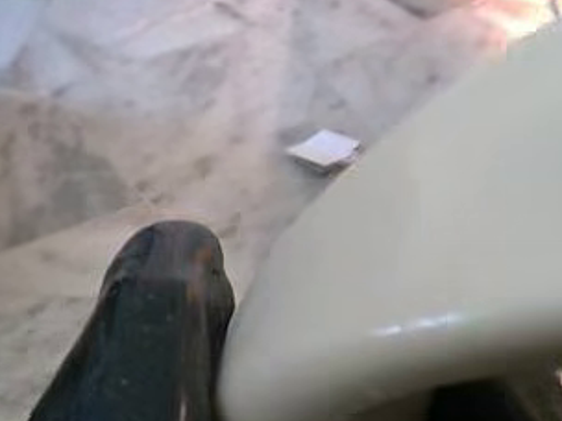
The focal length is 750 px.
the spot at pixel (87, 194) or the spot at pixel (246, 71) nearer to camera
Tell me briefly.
That's the spot at pixel (87, 194).
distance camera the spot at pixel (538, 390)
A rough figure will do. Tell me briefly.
The spot at pixel (538, 390) sits about 7 centimeters away.
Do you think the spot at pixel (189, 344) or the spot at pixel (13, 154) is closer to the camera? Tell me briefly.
It looks like the spot at pixel (189, 344) is nearer.
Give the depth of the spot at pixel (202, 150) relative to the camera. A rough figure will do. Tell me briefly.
Roughly 122 centimeters from the viewpoint.
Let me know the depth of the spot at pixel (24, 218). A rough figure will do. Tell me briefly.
That's 106 centimeters.
